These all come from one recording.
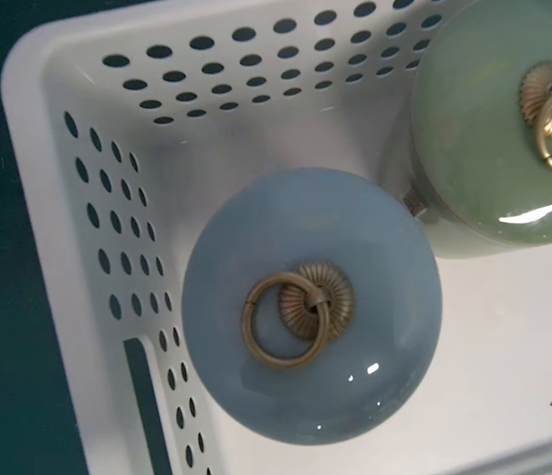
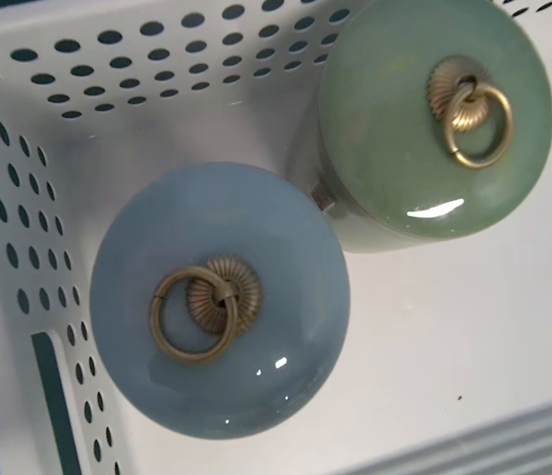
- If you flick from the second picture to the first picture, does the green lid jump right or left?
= right
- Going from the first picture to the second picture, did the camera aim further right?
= yes
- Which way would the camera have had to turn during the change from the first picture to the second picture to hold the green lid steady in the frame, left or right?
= left
